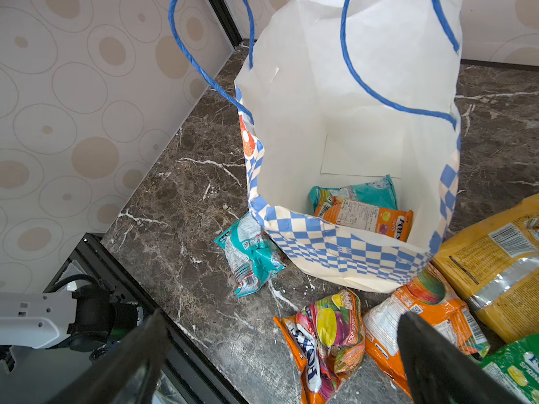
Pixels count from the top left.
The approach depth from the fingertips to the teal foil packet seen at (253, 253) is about 26.7cm.
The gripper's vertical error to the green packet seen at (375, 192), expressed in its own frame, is 10.6cm down.
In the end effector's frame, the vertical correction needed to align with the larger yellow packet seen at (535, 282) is 14.3cm down.
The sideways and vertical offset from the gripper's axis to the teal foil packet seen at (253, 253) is 5.2cm left and 19.1cm down.
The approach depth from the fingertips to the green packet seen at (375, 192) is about 31.8cm.
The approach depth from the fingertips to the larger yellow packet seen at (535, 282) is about 16.1cm.
